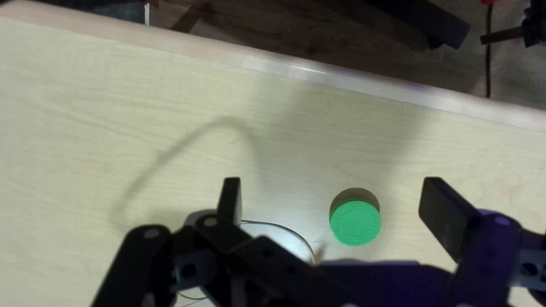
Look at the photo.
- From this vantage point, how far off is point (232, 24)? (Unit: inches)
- approximately 47.4 inches
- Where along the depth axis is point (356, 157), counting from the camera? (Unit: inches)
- approximately 18.0 inches
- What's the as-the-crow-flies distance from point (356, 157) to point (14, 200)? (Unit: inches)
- approximately 20.4 inches
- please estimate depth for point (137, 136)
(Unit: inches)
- approximately 18.4 inches
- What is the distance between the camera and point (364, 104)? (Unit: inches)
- approximately 17.2 inches
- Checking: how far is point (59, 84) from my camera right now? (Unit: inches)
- approximately 18.0 inches
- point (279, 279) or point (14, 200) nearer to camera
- point (279, 279)
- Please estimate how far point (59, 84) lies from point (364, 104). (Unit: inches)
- approximately 16.3 inches
